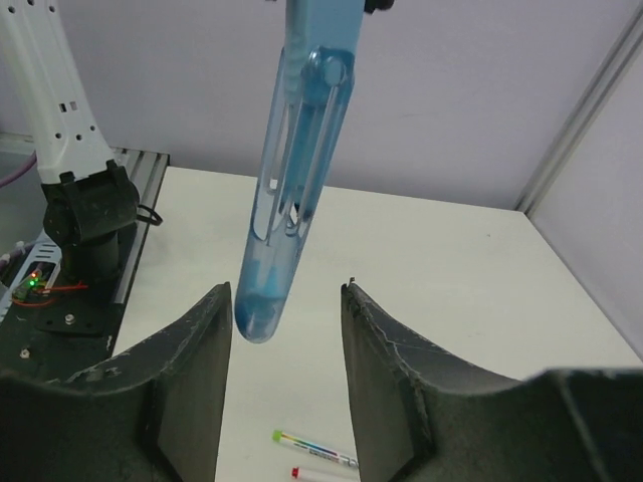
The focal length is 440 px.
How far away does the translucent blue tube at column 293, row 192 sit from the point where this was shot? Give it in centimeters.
about 10.0 cm

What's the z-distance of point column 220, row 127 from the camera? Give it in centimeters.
about 74.9 cm

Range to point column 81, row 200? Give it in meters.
about 0.413 m

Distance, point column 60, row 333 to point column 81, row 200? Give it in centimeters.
about 14.5 cm

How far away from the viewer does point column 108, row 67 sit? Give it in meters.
about 0.665 m

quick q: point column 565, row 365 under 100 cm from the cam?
yep

